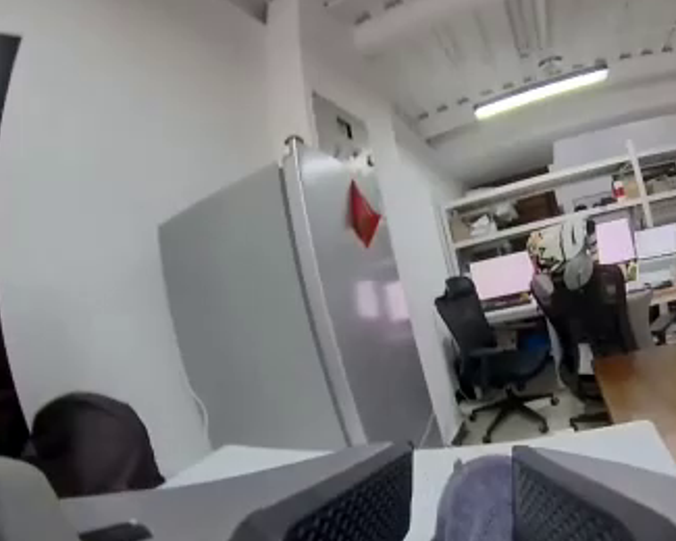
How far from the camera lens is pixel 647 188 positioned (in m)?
1.891

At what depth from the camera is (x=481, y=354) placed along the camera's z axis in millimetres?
1833

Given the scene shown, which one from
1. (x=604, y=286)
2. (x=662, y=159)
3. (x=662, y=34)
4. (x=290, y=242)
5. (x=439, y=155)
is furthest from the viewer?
(x=439, y=155)

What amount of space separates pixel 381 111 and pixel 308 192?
65.25 inches

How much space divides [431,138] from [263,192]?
308.2 centimetres

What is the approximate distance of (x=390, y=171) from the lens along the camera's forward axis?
197.1cm

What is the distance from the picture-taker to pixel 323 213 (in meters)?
0.750

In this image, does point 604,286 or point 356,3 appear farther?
point 356,3

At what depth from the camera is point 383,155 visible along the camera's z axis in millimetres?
1941

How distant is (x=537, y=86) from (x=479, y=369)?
7.282 feet

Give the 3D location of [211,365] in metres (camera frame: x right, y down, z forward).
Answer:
(-0.358, 0.250, 0.888)

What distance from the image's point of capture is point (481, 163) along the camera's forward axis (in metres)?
3.350

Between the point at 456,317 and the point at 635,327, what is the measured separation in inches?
47.65

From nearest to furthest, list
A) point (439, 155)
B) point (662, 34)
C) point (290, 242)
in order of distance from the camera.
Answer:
point (290, 242), point (662, 34), point (439, 155)

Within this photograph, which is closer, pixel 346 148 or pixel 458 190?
pixel 346 148

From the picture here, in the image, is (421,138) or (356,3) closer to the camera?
(356,3)

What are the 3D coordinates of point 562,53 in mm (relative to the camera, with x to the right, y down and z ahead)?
(1784, -2021, 1984)

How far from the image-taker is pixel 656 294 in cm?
125.5

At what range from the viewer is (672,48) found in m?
1.506

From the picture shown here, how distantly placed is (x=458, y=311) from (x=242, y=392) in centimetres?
167.8

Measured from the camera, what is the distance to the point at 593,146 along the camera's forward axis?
107.41 inches

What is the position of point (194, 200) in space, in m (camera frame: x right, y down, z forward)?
(-0.517, -0.242, 1.163)

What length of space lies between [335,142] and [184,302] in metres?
1.033
